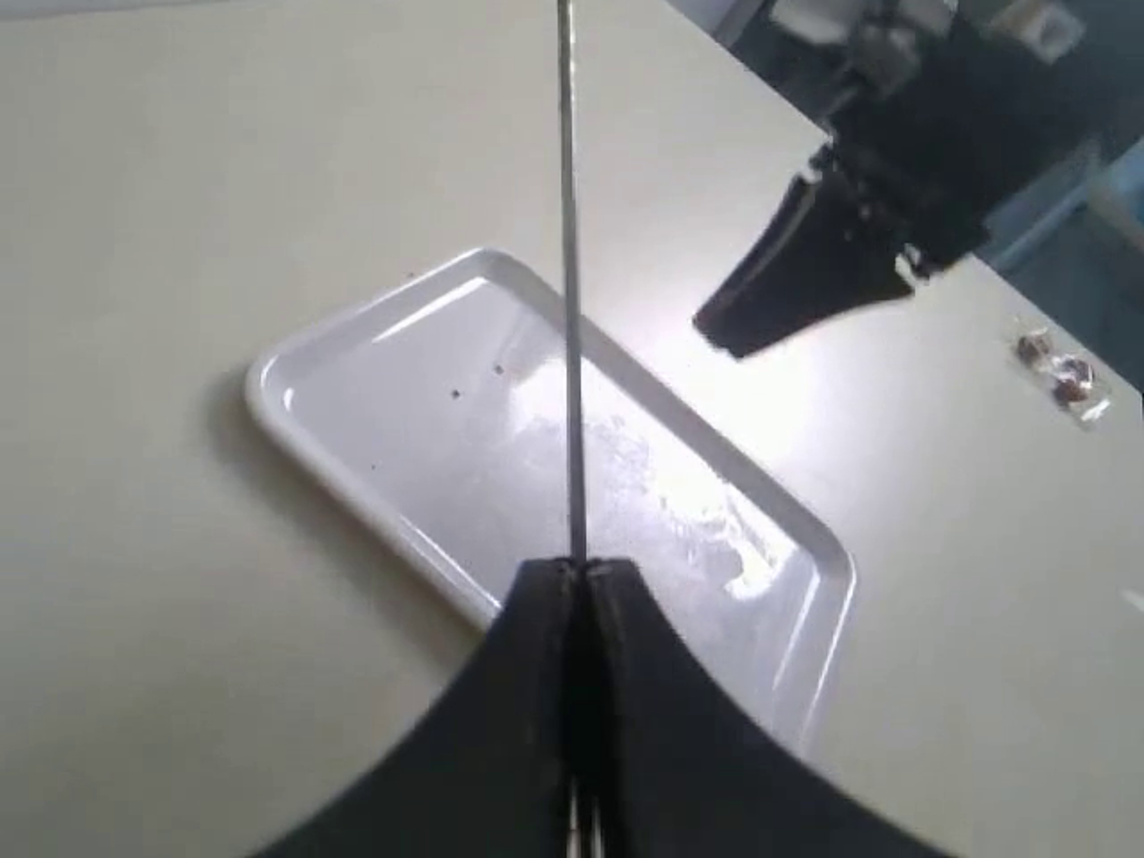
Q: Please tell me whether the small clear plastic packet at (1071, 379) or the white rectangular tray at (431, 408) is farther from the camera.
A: The small clear plastic packet.
